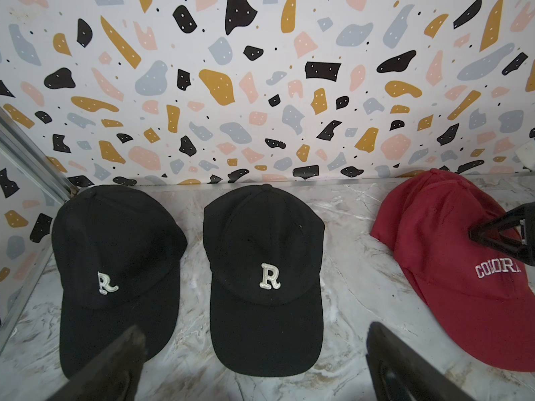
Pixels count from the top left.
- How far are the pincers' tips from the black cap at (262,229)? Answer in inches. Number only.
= 8.1
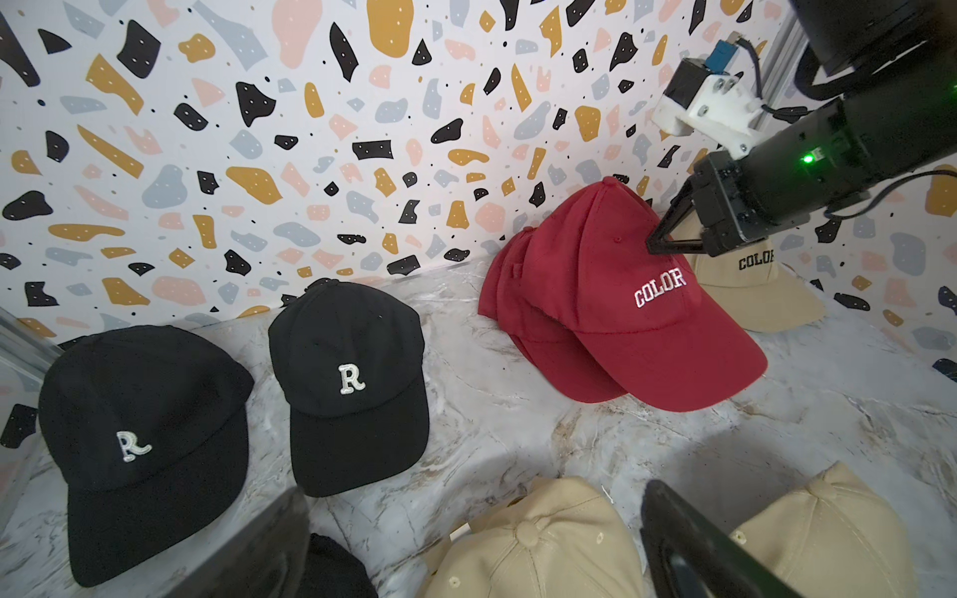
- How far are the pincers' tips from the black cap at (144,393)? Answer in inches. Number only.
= 16.7
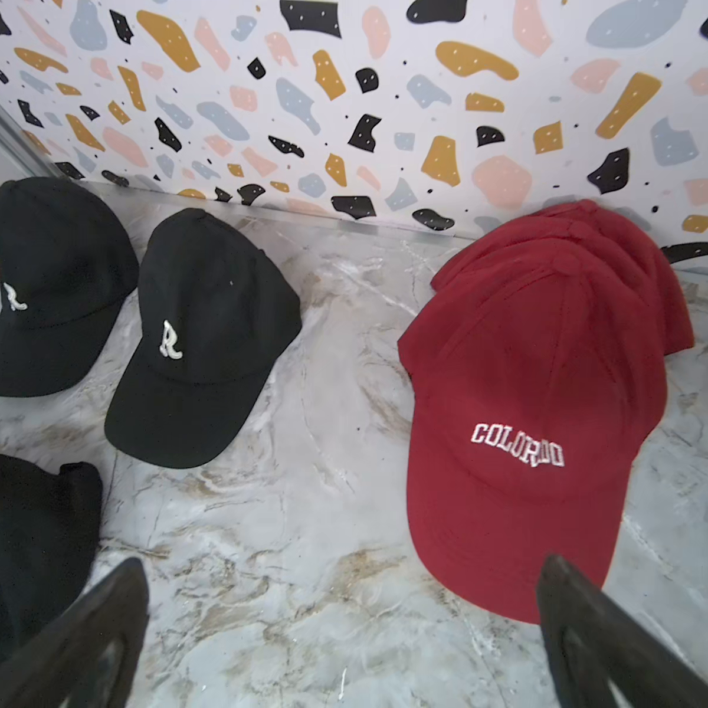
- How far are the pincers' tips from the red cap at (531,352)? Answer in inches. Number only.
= 8.8
